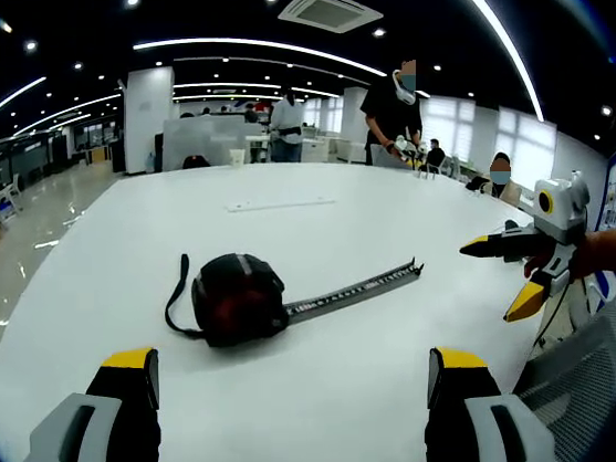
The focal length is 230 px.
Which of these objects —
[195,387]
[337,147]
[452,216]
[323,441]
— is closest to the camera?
[323,441]

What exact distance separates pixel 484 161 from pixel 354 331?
5.856 m

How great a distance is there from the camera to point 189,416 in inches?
5.30

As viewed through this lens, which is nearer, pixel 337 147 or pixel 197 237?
pixel 197 237

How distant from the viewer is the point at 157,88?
3285mm

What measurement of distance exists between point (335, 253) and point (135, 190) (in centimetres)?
78.1

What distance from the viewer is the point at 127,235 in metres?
0.397

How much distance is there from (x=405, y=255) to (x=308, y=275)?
20.5 cm

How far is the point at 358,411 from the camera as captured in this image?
0.518ft

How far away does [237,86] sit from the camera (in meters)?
5.287

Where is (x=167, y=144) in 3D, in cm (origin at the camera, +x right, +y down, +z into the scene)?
(-72.7, -46.6, 100.6)

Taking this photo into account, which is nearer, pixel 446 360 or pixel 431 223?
pixel 446 360

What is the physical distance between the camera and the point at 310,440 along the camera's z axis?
0.132 meters

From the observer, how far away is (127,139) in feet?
10.821

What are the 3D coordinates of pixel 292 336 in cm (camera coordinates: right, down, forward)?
(-1.6, 11.5, 23.6)

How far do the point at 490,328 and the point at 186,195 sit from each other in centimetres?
80.0

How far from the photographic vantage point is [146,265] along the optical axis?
0.318 m

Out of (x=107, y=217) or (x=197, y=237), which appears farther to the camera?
(x=107, y=217)

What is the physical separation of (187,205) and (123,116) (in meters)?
4.867

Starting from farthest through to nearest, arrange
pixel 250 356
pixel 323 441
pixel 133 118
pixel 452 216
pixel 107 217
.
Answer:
pixel 133 118
pixel 452 216
pixel 107 217
pixel 250 356
pixel 323 441

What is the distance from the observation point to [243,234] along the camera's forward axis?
440mm

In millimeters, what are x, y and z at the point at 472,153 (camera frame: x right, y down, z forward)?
(3940, -1921, 4360)

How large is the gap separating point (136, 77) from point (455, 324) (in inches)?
216.65
